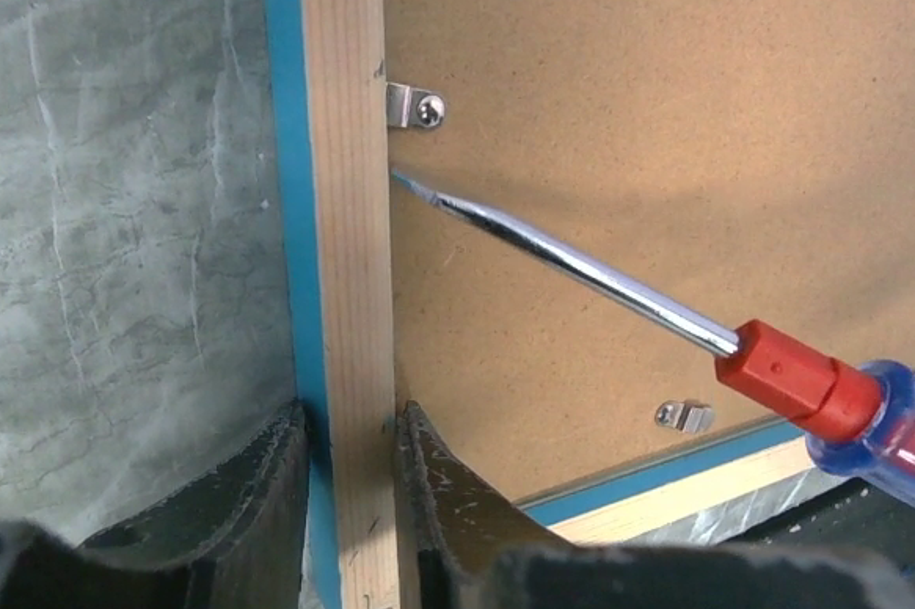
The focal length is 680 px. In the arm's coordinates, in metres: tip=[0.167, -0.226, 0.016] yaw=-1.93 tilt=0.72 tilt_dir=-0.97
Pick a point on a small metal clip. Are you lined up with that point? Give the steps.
Small metal clip: pixel (686, 415)
Spot straight below the gripper: (354, 411)
Error right in the picture ≈ 0.100 m
Error up in the picture ≈ -0.018 m
Picture right, in the arm's axes = (cos(yaw), sin(yaw)) = (cos(-1.93), sin(-1.93)) = (-0.352, -0.936)
Picture up, in the arm's axes = (-sin(yaw), cos(yaw)) = (0.936, -0.352)
Move = error right * picture right + error up * picture up = 0.100 * (-0.352, -0.936) + (-0.018) * (0.936, -0.352) = (-0.052, -0.087) m
Target = tip + move = (0.167, -0.226) + (-0.052, -0.087) = (0.115, -0.313) m
Distance to move = sqrt((-0.052)^2 + (-0.087)^2) = 0.101 m
Lined up (within 0.02 m)? 0.101 >= 0.02, so no
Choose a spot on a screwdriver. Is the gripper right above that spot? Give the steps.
Screwdriver: pixel (890, 437)
Spot straight below the gripper: (354, 411)
Error right in the picture ≈ 0.072 m
Error up in the picture ≈ 0.009 m (as if seen from straight overhead; perspective puts the point's pixel below the landing spot)
Picture right, in the arm's axes = (cos(yaw), sin(yaw)) = (cos(-1.93), sin(-1.93)) = (-0.352, -0.936)
Picture up, in the arm's axes = (-sin(yaw), cos(yaw)) = (0.936, -0.352)
Move = error right * picture right + error up * picture up = 0.072 * (-0.352, -0.936) + 0.009 * (0.936, -0.352) = (-0.017, -0.071) m
Target = tip + move = (0.167, -0.226) + (-0.017, -0.071) = (0.150, -0.297) m
Distance to move = sqrt((-0.017)^2 + (-0.071)^2) = 0.073 m
Lined up (within 0.02 m)? 0.073 >= 0.02, so no
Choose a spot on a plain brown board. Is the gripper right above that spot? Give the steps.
Plain brown board: pixel (757, 120)
Spot straight below the gripper: (354, 411)
Error right in the picture ≈ 0.107 m
Error up in the picture ≈ 0.062 m
Picture right, in the arm's axes = (cos(yaw), sin(yaw)) = (cos(-1.93), sin(-1.93)) = (-0.352, -0.936)
Picture up, in the arm's axes = (-sin(yaw), cos(yaw)) = (0.936, -0.352)
Move = error right * picture right + error up * picture up = 0.107 * (-0.352, -0.936) + 0.062 * (0.936, -0.352) = (0.020, -0.122) m
Target = tip + move = (0.167, -0.226) + (0.020, -0.122) = (0.187, -0.348) m
Distance to move = sqrt(0.020^2 + (-0.122)^2) = 0.124 m
Lined up (within 0.02 m)? 0.124 >= 0.02, so no
